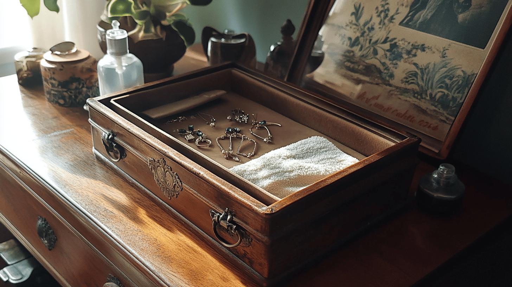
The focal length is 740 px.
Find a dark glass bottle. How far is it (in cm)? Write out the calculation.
Pixel: (440, 191)
Edge pixels: (428, 211), (454, 166)
Size in pixels = √((454 - 428)² + (211 - 166)²) = 52 px
Physical size ≈ 6.1 cm
Distance from the camera = focal length × physical size / size in pixels = 740 × 6.1 / 52 = 86.8 cm
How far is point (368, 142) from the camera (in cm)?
88.5
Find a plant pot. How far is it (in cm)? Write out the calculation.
Pixel: (149, 48)
Edge pixels: (96, 26), (180, 58)
Size in pixels = √((180 - 96)² + (58 - 26)²) = 90 px
Physical size ≈ 13.7 cm
Distance from the camera = focal length × physical size / size in pixels = 740 × 13.7 / 90 = 112.6 cm
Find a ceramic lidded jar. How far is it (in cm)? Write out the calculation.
Pixel: (69, 75)
Edge pixels: (58, 44), (80, 105)
Size in pixels = √((80 - 58)² + (105 - 44)²) = 65 px
Physical size ≈ 9.5 cm
Distance from the camera = focal length × physical size / size in pixels = 740 × 9.5 / 65 = 108.2 cm
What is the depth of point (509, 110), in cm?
92.5
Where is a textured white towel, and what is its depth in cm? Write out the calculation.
Pixel: (295, 165)
Edge pixels: (229, 170), (354, 157)
Size in pixels = √((354 - 229)² + (170 - 157)²) = 126 px
Physical size ≈ 14.6 cm
Distance from the camera = focal length × physical size / size in pixels = 740 × 14.6 / 126 = 85.7 cm
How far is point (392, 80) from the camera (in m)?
0.959
